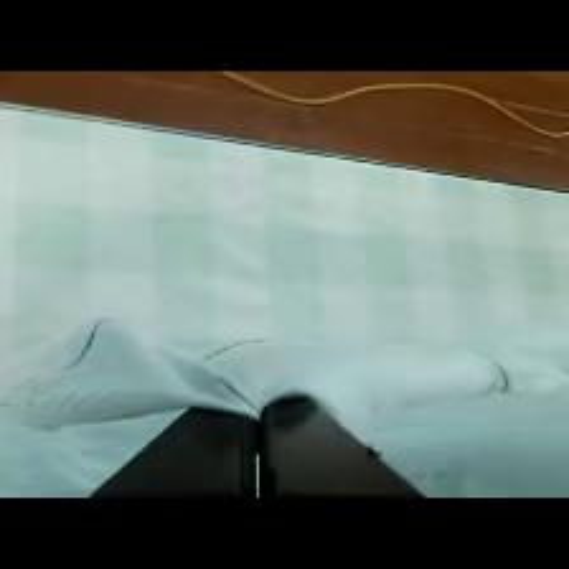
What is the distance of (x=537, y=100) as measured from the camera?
0.56 metres

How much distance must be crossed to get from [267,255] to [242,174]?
59mm

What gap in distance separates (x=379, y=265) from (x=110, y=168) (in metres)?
0.20

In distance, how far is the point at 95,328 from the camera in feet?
1.14

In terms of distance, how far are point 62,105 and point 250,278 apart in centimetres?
15.7

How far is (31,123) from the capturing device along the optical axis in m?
0.36

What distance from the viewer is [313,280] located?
0.42m

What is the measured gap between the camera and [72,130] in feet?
1.22

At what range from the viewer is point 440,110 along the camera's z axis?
1.665ft

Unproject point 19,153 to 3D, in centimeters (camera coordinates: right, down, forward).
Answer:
(-14.3, -8.2, 35.5)

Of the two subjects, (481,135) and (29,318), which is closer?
(29,318)

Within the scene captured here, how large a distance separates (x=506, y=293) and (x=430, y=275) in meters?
0.08

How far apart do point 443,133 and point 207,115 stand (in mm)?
207

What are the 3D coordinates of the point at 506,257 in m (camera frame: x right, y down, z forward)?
(0.199, -0.030, 0.502)

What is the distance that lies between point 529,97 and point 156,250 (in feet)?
1.28

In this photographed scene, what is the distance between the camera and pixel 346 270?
0.43m

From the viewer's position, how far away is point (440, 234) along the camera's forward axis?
47.7 cm

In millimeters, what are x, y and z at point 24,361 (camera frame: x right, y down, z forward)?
(-130, 37, 330)

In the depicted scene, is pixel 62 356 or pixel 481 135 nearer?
pixel 62 356

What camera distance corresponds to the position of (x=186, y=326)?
1.225ft
